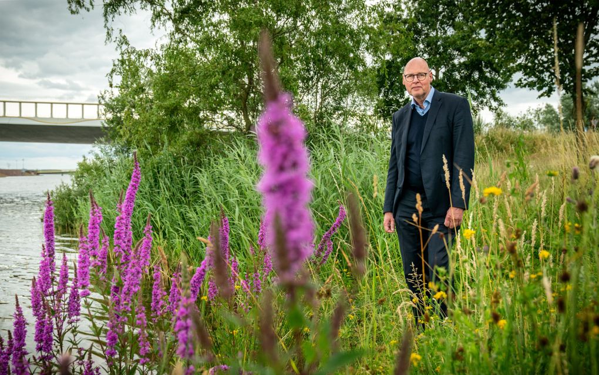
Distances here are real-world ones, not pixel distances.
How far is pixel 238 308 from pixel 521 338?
1811 mm

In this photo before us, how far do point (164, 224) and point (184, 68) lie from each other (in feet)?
12.8

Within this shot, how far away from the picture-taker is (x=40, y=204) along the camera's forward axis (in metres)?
24.0

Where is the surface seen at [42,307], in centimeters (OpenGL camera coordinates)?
(-157, -73, -253)

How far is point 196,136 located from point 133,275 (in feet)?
25.8

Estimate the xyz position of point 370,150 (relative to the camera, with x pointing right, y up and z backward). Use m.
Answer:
(1.31, 0.68, -7.70)

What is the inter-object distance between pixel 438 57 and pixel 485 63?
10.3ft

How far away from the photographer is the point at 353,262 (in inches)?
176

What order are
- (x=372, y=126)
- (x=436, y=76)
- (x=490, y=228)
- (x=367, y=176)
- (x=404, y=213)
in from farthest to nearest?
(x=436, y=76), (x=372, y=126), (x=367, y=176), (x=490, y=228), (x=404, y=213)

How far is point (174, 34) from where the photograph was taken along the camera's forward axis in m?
11.4

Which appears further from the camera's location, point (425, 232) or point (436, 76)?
point (436, 76)

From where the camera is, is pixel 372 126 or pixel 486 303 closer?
pixel 486 303

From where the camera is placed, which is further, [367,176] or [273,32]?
[273,32]

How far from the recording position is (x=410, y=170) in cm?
358

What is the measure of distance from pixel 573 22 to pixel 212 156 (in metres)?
11.5

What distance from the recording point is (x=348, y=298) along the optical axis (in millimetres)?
2457

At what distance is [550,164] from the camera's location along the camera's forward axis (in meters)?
8.00

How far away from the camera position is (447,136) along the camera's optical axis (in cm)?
343

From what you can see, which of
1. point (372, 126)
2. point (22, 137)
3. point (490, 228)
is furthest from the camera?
point (22, 137)

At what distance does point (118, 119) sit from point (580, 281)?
16.7m

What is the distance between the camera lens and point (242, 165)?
7.12m

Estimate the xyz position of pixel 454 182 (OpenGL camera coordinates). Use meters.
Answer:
(1.23, 0.04, -3.29)

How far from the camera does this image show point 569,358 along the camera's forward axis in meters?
1.80
